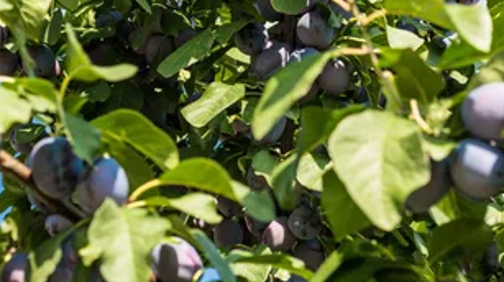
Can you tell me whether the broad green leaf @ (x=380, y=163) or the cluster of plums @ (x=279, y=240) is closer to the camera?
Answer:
the broad green leaf
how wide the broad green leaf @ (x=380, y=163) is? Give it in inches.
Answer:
Roughly 2.1 in.
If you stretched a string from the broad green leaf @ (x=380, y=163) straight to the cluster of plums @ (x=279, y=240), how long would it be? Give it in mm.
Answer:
Around 492 mm, point to point.
